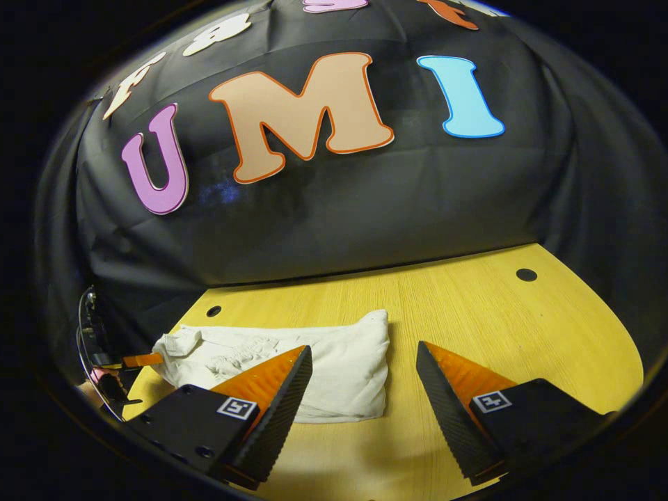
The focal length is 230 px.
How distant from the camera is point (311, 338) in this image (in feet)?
1.353

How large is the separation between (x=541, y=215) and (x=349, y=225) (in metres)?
0.532

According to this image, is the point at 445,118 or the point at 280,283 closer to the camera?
the point at 445,118

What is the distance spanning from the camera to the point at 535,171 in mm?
342

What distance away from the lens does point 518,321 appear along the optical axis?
285 millimetres

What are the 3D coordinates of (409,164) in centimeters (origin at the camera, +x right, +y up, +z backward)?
(15.0, 20.2, -41.1)

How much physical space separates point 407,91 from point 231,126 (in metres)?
0.390

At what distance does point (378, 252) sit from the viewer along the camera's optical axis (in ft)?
1.711

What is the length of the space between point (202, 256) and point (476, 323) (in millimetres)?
718

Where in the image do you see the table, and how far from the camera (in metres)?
(506, 313), 0.316 metres

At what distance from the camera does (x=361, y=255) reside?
53.4 cm

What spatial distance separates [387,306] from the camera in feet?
1.489

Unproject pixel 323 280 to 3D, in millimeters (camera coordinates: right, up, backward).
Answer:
(-29, -93, -617)

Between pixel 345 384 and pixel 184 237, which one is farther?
pixel 184 237

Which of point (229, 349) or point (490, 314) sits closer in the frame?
point (490, 314)

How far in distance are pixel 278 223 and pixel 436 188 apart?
365 millimetres

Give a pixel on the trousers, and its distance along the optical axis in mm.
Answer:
(332, 362), 340 mm

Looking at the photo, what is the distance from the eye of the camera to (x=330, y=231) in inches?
20.05

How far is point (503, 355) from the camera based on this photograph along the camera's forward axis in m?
0.240
